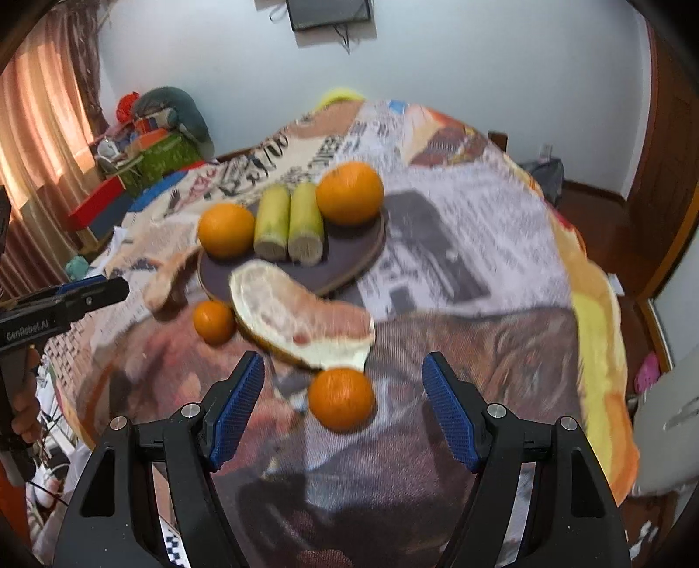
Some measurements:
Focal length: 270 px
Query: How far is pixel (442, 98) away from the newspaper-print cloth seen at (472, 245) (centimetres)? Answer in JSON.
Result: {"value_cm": 137.6}
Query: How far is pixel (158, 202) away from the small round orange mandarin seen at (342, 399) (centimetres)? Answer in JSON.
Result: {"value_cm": 52.4}
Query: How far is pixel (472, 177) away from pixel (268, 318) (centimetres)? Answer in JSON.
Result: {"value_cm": 33.7}
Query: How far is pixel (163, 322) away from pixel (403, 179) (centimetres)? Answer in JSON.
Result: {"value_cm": 33.1}
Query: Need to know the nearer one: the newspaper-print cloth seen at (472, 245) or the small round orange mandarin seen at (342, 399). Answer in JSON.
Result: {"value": "small round orange mandarin"}
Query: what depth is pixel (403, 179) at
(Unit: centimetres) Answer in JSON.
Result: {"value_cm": 33.2}
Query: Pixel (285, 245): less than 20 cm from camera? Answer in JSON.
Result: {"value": false}
